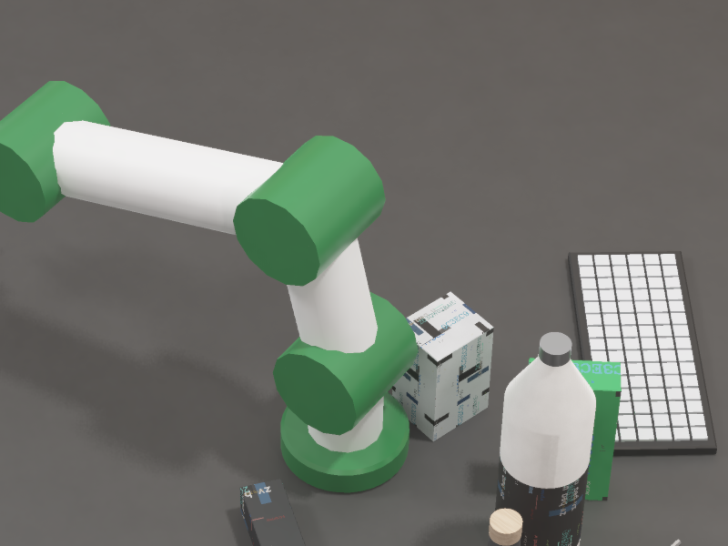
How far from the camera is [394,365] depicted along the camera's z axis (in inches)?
98.08

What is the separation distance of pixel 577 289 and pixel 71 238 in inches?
23.05

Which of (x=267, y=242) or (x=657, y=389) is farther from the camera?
(x=657, y=389)

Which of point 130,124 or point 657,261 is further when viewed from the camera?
point 130,124

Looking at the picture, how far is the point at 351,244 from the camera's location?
2398mm

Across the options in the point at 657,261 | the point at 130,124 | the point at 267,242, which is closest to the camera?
the point at 267,242

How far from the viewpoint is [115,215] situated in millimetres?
2853

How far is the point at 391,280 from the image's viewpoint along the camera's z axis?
2781 millimetres

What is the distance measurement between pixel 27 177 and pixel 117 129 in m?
0.10

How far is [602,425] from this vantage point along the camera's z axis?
247.0cm

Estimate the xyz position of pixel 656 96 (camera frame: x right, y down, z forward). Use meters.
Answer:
(0.362, -0.219, 3.021)

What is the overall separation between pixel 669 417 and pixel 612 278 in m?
0.22

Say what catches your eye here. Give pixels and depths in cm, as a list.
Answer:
- box (446, 367): 253.8 cm
- bottle (547, 446): 231.7 cm

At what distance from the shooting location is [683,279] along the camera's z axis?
2.77 m

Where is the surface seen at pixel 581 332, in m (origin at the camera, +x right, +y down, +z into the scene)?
(0.240, 0.066, 2.708)

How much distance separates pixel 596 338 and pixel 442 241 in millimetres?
238

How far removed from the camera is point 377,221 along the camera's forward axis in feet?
9.35

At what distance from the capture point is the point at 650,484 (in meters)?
2.57
